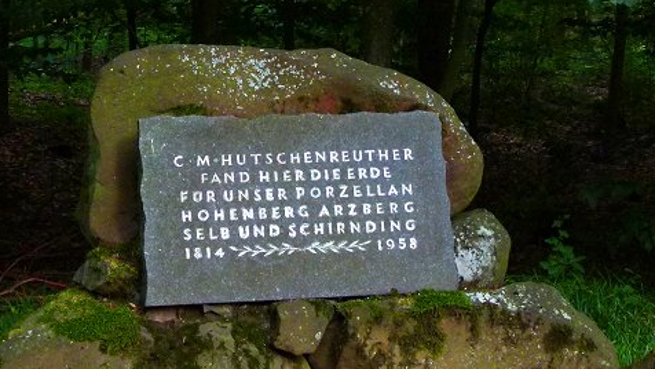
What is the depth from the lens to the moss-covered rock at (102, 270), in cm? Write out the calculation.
Opposite edges: (76, 270), (139, 284)
True size across the line of sight: about 28.6 cm
Size in the image = sqrt((139 - 76)^2 + (284 - 270)^2) = 65 px
Focal length: about 1170 px
Depth = focal length * true size / size in the image = 1170 * 28.6 / 65 = 514.8 cm
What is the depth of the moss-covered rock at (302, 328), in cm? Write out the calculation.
Opposite edges: (273, 312), (334, 312)
True size across the line of sight: about 26.3 cm
Size in the image = 334 - 273 = 61 px
Depth = focal length * true size / size in the image = 1170 * 26.3 / 61 = 504.4 cm
